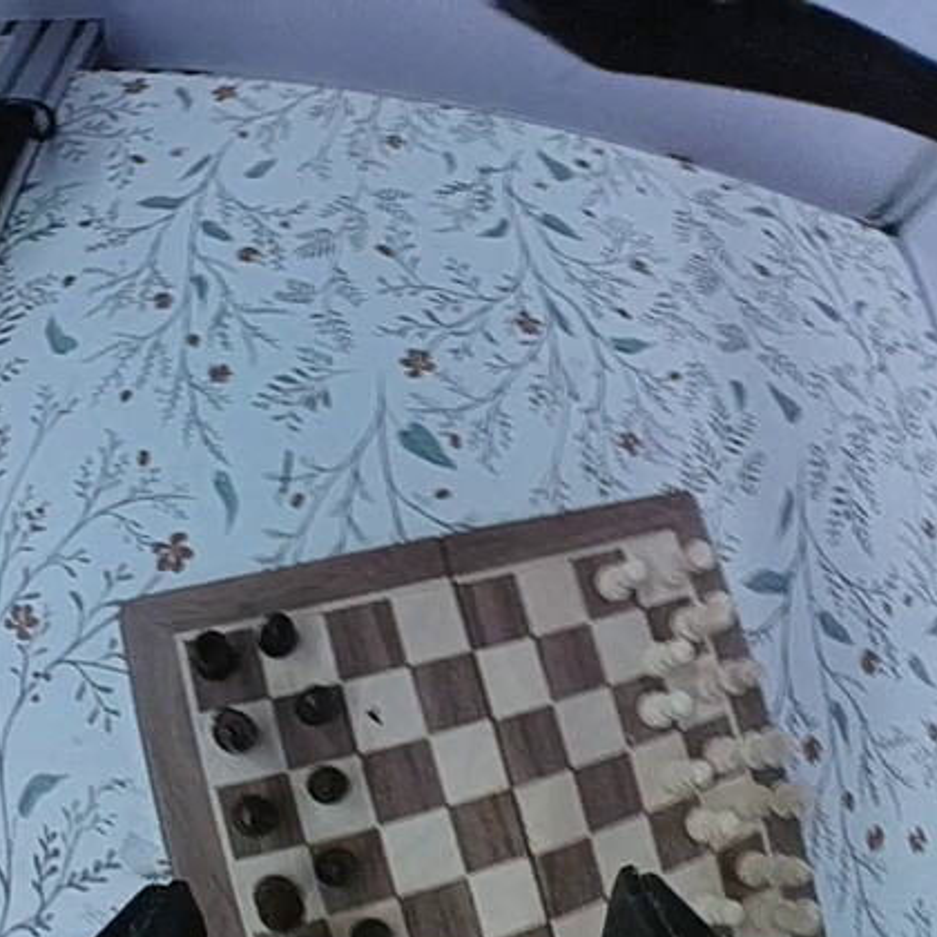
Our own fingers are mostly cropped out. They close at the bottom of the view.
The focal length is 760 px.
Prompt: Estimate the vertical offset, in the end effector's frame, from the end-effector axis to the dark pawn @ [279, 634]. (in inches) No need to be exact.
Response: down by 3in

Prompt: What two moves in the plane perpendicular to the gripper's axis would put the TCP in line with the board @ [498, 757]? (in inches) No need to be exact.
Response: right by 2in and down by 5in

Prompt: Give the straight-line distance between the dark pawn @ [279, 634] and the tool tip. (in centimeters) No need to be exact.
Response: ~22cm

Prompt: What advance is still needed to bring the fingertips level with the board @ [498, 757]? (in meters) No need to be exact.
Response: ~0.18m

